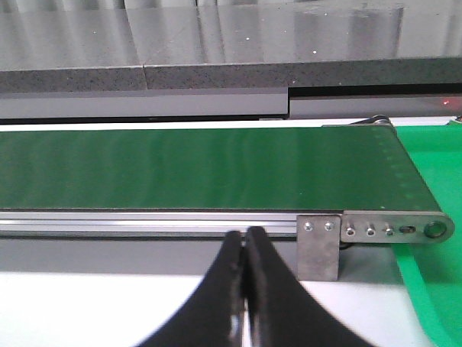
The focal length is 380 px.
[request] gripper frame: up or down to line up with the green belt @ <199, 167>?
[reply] down
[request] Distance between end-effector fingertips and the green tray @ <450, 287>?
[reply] about 25.9 cm
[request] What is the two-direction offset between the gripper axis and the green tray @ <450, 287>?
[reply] right: 16.3 cm; down: 13.4 cm
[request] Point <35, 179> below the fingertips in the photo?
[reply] no
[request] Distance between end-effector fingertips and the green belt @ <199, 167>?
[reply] about 24.5 cm
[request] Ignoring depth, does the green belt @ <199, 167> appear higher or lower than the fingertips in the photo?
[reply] higher
